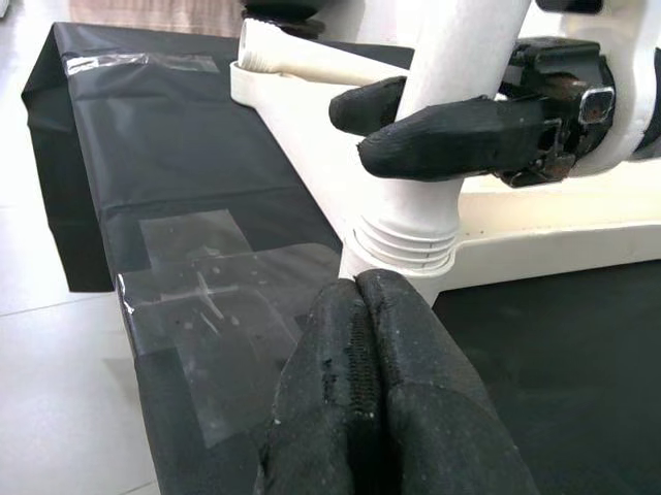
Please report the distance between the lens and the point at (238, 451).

14.0 cm

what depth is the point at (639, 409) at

19.7 cm

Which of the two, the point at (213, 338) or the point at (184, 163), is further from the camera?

the point at (184, 163)

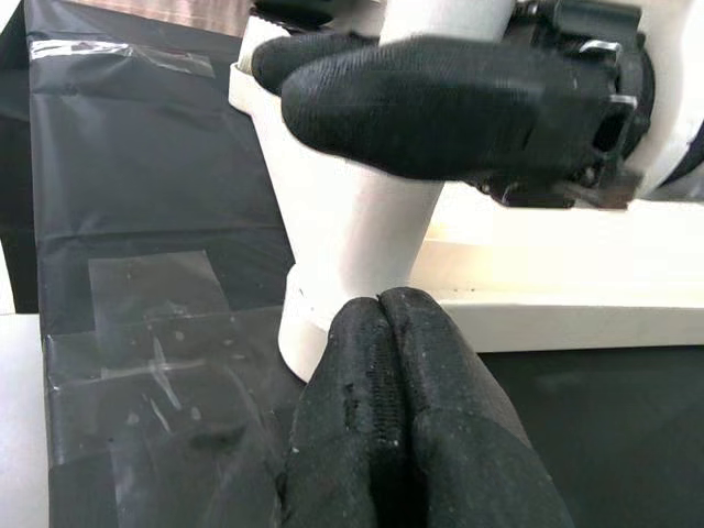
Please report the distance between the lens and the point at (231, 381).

16.5 cm

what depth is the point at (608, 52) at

10.4 cm

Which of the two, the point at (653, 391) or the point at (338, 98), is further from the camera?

the point at (653, 391)

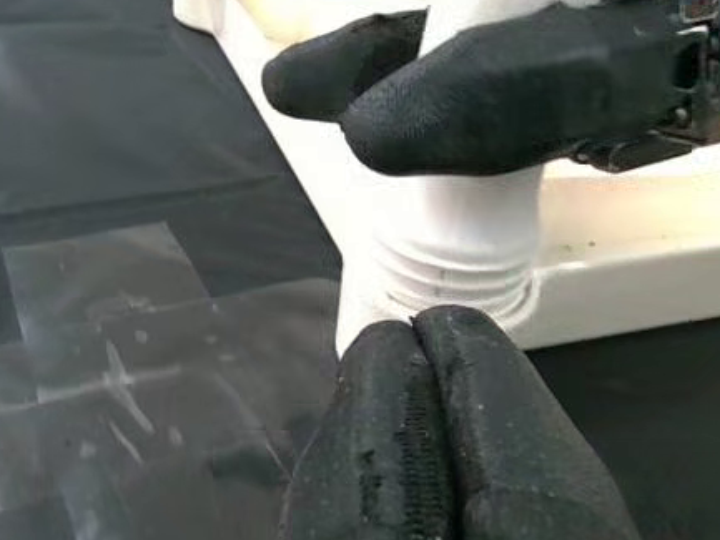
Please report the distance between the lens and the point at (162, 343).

20.1 cm

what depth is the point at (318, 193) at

26.1 cm

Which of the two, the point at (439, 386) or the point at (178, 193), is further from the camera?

the point at (178, 193)

